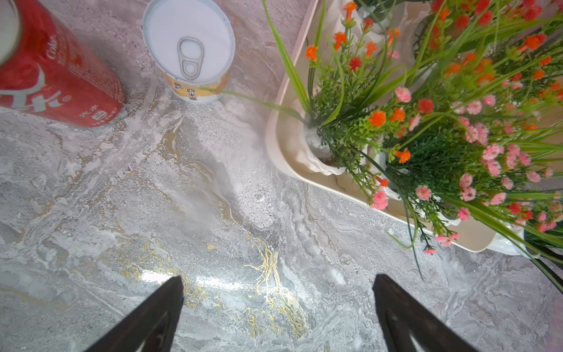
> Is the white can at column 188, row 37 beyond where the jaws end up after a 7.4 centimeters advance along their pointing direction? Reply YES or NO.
YES
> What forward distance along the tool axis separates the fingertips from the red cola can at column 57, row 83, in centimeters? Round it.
The red cola can at column 57, row 83 is 7 centimeters ahead.
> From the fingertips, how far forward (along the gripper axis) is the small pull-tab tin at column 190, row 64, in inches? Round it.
5 inches along the approach axis.
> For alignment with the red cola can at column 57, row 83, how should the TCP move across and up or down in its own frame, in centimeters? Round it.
You'd move 14 centimeters left and 8 centimeters up.
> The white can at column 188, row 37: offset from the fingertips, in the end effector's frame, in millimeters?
The gripper should go 79 millimeters left, 109 millimeters up and 141 millimeters forward.
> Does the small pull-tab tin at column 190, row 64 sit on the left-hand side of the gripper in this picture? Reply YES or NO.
YES
